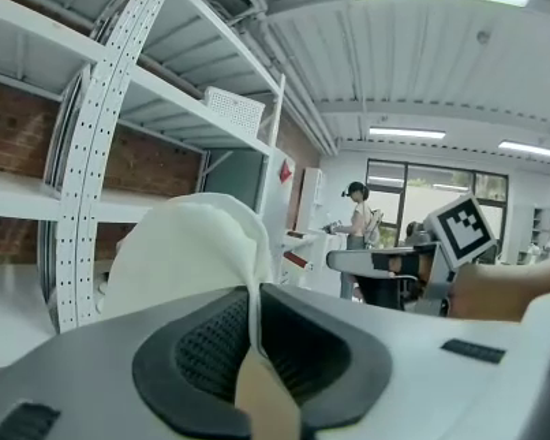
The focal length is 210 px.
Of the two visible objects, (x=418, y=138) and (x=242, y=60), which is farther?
(x=418, y=138)

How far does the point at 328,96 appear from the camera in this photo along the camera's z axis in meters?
2.844

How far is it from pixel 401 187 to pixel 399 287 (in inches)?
201.93

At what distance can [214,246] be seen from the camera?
0.112 metres

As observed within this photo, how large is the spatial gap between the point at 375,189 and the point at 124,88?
5.142m

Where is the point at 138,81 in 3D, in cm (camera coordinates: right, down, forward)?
(-39.5, -39.5, 43.6)

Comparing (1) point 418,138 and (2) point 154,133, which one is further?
(1) point 418,138

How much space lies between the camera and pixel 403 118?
116.12 inches

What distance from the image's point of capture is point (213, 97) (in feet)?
2.974

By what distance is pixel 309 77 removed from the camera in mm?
2392

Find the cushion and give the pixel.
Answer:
(184, 252)

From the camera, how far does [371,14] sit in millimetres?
1213

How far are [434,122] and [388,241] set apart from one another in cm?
273.3

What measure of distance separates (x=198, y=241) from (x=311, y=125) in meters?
3.448

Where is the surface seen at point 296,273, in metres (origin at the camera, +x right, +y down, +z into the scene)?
(0.221, 0.544, 2.075)

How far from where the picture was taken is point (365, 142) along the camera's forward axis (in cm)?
456.2

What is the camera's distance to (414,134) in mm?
2776

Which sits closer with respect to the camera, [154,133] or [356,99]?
[154,133]
